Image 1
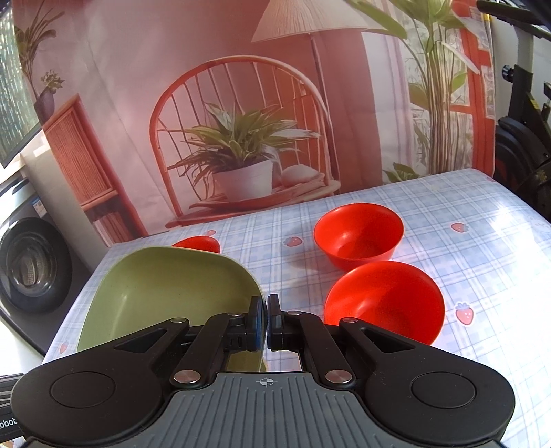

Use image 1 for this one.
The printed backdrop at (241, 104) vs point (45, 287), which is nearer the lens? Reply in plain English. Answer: The printed backdrop at (241, 104) is closer to the camera.
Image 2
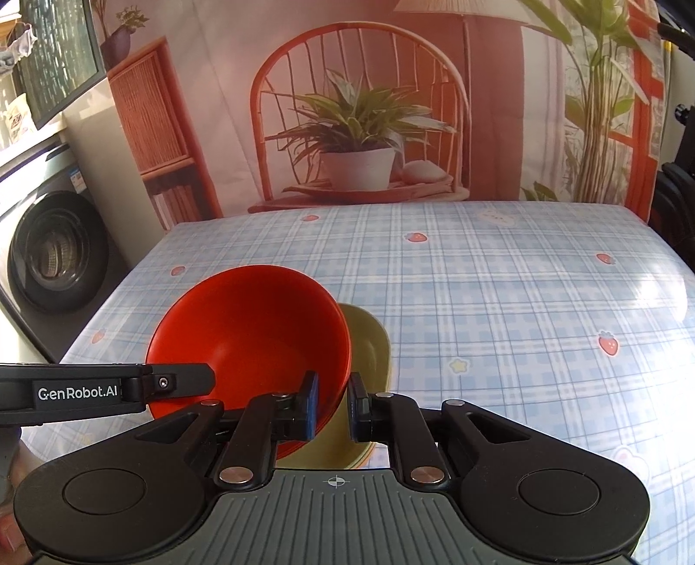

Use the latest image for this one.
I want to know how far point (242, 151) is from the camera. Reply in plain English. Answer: It's about 23.6 inches away.
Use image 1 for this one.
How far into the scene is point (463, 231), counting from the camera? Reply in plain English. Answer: Its depth is about 12.0 inches.
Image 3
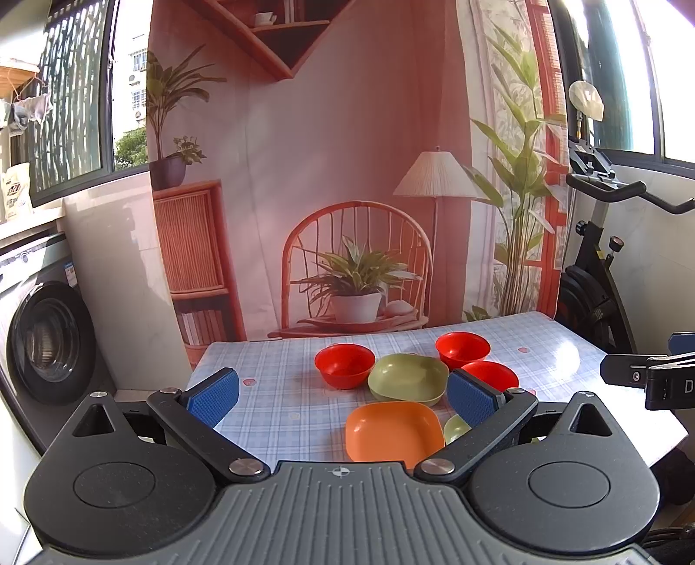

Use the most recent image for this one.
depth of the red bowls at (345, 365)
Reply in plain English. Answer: Roughly 26.0 inches from the viewpoint.
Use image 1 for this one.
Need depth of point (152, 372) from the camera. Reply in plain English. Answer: Estimated at 2.2 inches.
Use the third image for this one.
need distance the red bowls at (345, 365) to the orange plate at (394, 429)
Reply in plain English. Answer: Best guess: 7.8 inches.
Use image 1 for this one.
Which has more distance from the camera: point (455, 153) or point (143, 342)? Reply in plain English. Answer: Point (455, 153) is further.
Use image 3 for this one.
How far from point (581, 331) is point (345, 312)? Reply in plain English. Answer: Estimated: 33.3 inches.
